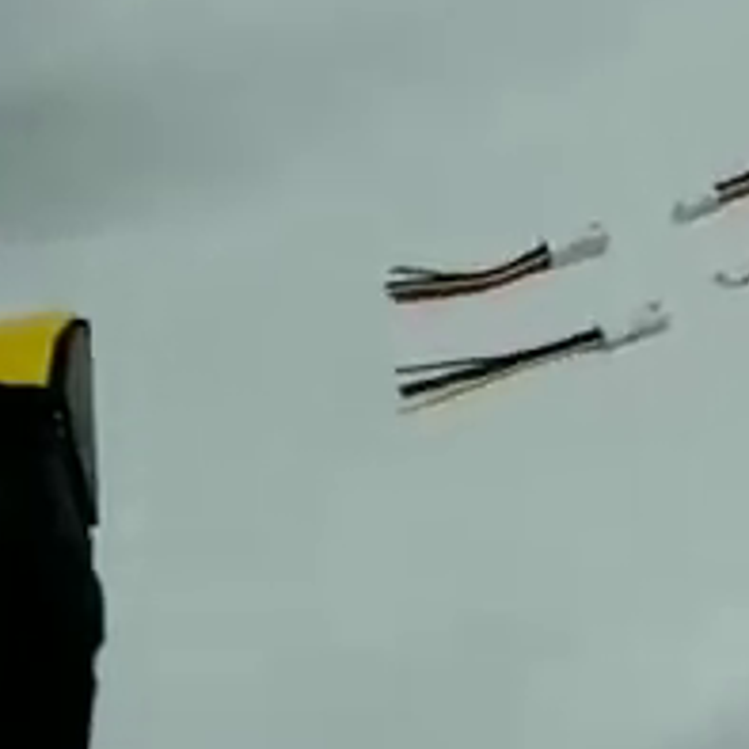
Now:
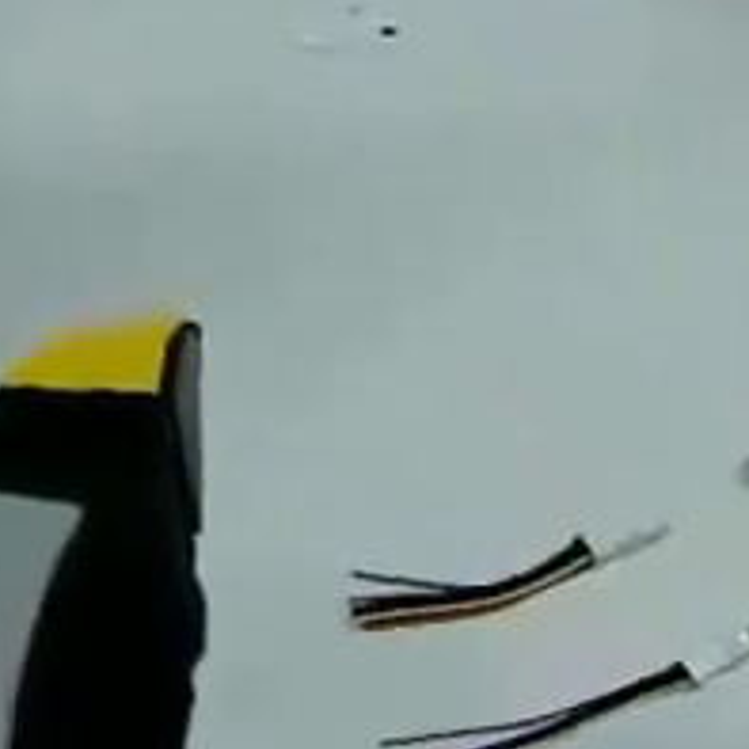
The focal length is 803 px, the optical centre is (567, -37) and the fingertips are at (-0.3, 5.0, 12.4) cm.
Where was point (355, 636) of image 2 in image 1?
[389, 305]
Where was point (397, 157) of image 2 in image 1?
[462, 21]
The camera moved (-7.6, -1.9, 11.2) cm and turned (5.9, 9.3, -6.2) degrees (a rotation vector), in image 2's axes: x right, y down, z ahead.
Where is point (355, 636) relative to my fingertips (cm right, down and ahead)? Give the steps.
In image 1: (389, 305)
Lens distortion: too large to triangulate
Depth ~ 14.4 cm
Right of the camera ~ -5.4 cm
Down from the camera ~ 17.0 cm
Offset = (right, down, depth) - fingertips = (-5.4, 17.0, 14.4) - (-0.3, 5.0, 12.4) = (-5.1, 12.0, 2.0) cm
Would closing now pinch that exact spot? no
